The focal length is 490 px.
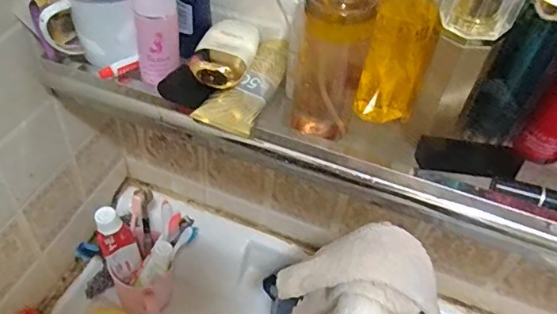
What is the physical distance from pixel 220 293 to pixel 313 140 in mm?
387

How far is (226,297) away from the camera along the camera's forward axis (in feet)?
2.38

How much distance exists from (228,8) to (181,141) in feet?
0.80

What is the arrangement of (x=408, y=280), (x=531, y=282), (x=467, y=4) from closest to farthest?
(x=467, y=4), (x=408, y=280), (x=531, y=282)

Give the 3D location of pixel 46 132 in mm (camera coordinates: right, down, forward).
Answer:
(-265, -28, 537)

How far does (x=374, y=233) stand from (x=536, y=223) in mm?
118

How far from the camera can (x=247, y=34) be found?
18.03 inches

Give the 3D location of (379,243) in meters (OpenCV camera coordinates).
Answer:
(0.080, 0.070, 0.407)

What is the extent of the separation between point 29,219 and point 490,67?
516mm

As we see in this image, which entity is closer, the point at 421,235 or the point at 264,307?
the point at 421,235

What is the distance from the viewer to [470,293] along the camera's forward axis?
0.66 metres

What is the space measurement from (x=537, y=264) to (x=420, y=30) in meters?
0.35

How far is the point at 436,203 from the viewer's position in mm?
417

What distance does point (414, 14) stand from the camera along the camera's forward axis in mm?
367

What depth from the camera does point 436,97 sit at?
1.276 ft

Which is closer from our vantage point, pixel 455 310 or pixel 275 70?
pixel 275 70

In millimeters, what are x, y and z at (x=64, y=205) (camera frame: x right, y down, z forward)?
(-288, 66, 633)

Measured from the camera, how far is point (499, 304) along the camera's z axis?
65.2cm

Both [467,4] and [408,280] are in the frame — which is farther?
[408,280]

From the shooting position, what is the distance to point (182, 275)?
28.53 inches

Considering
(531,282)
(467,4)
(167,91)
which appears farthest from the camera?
(531,282)

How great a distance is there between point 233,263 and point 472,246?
1.070 feet

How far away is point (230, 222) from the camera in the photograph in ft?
2.42
